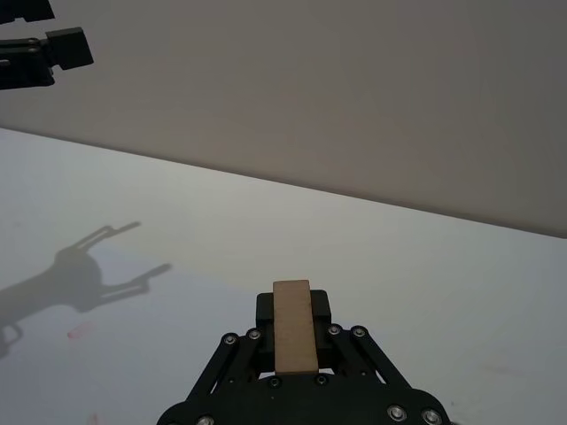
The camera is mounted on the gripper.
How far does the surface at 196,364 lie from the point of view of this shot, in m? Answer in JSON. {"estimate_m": 0.261}
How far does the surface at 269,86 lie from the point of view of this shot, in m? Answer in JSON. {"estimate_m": 0.412}
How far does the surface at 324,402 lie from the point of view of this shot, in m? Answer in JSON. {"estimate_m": 0.100}
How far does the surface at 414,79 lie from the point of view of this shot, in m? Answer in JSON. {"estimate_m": 0.354}
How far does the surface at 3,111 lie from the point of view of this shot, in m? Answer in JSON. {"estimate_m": 0.599}
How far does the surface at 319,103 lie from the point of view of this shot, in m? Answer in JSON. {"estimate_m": 0.402}
